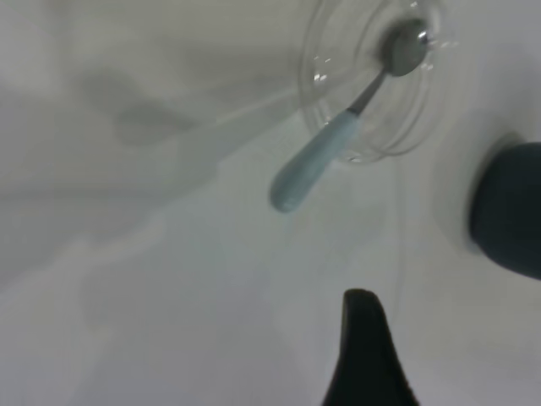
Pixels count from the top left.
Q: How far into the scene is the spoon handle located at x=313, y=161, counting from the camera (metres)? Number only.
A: 0.189
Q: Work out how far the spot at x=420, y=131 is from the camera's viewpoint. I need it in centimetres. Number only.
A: 31.0
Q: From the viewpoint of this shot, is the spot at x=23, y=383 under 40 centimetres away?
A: Yes.
